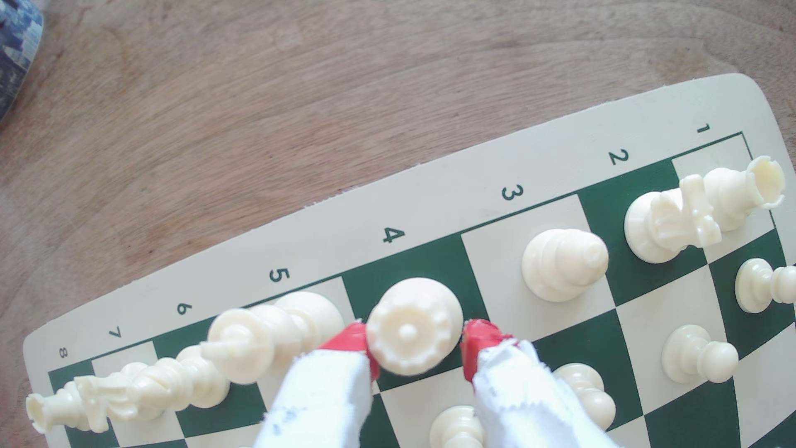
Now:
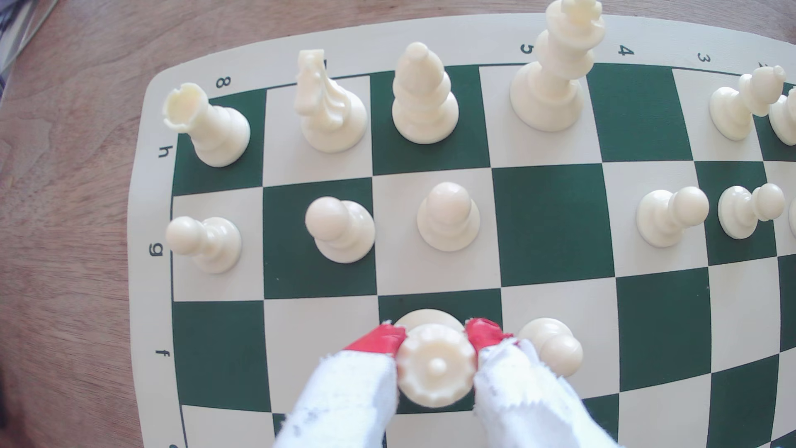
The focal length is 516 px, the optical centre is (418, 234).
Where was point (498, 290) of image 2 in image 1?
out of view
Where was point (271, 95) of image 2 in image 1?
[96, 365]
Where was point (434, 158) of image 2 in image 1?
[224, 417]
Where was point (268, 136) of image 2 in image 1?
hidden
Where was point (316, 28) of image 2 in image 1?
[104, 289]
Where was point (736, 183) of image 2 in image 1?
[569, 356]
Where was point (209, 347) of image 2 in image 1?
out of view
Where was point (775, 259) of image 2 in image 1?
[639, 419]
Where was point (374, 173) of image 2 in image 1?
[186, 434]
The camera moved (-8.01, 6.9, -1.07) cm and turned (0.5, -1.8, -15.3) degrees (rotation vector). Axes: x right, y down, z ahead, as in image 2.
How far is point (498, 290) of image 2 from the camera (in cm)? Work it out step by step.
Match in image 1: out of view, so can't triangulate
Depth ≈ 15.6 cm
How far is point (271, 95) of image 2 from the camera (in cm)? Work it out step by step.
Match in image 1: (96, 365)
Lens distortion: too large to triangulate
Depth ≈ 17.2 cm
